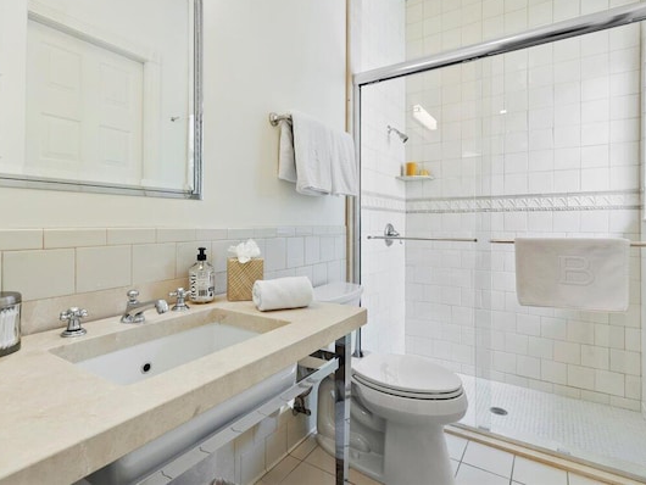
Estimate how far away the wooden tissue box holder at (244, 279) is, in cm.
108.3
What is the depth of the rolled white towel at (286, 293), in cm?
97.6
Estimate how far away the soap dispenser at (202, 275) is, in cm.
104.4
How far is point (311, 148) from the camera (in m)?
1.507
